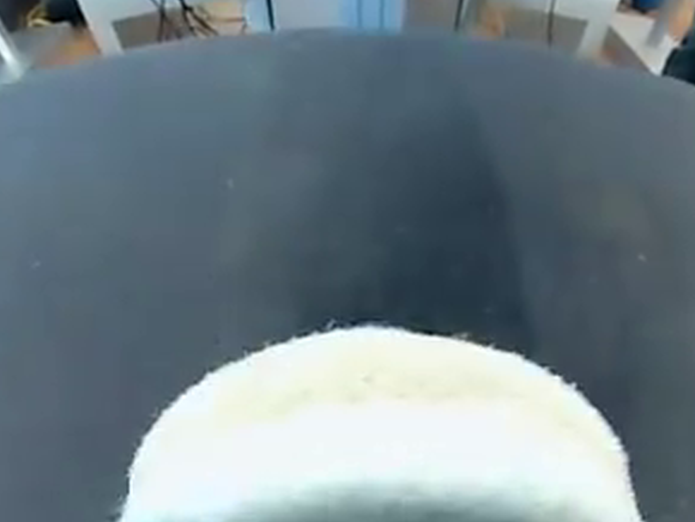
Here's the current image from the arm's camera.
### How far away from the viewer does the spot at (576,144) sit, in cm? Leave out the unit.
21.3

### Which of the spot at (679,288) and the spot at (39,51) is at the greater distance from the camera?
spot at (39,51)

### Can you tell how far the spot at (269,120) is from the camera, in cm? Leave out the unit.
21.4

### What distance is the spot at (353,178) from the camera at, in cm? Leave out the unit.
19.6

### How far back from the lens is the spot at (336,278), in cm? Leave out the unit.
17.2

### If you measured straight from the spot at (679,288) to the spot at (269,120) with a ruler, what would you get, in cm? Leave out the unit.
18.4

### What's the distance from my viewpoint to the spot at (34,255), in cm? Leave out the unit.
18.1

